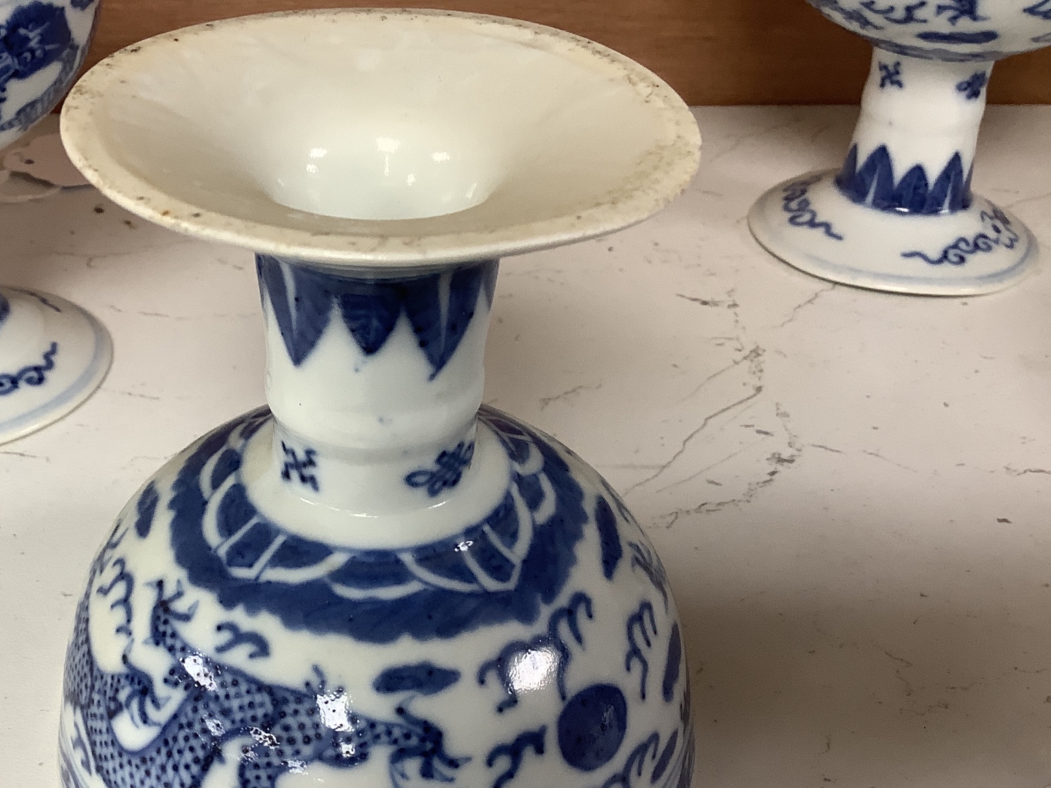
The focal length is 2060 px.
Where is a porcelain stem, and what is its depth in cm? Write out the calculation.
Pixel: (376, 381)
Opposite edges: (373, 512), (376, 274)
Apparent span = sqrt((376 - 373)^2 + (512 - 274)^2) = 238 px
Real span: about 2.8 cm
Depth = focal length * real span / apparent span = 2060 * 2.8 / 238 = 24.2 cm
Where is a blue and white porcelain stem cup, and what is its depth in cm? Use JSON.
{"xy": [376, 515], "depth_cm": 24.9}
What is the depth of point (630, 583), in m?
0.26
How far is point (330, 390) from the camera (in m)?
0.24
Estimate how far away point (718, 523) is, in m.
0.33
